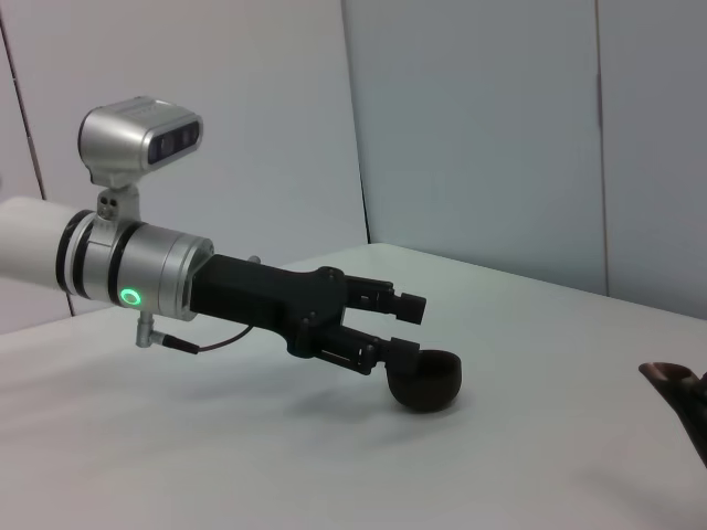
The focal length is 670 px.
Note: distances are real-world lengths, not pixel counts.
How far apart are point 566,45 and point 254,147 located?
1.320 ft

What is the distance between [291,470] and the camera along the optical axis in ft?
1.308

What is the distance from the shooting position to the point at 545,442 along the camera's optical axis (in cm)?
39.6

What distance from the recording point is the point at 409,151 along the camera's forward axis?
842 millimetres

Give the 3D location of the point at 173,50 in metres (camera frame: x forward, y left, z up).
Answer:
(0.776, 0.215, 0.249)

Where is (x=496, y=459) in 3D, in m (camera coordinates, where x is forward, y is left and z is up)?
(0.384, -0.077, -0.110)

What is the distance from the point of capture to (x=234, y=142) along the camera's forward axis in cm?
83.4

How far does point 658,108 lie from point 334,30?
1.517 feet

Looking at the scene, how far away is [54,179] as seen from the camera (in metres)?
0.740

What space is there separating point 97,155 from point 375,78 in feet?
1.748

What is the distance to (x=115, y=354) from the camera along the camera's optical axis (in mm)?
631

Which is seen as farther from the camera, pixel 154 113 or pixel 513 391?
pixel 513 391

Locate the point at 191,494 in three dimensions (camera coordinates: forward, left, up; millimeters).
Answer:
(387, 97, -131)

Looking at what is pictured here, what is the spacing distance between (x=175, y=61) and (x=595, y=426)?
2.013 ft

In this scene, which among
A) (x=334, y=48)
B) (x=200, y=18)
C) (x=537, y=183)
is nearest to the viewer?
(x=537, y=183)

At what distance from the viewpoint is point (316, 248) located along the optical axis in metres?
0.923

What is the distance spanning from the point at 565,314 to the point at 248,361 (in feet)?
0.924

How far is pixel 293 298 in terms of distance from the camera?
422 millimetres

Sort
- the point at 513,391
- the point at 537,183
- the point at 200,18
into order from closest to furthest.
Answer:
the point at 513,391 < the point at 537,183 < the point at 200,18

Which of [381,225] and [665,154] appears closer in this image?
[665,154]

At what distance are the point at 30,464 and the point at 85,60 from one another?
463mm

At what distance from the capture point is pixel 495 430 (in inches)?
16.41

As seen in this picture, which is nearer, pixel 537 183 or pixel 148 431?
pixel 148 431
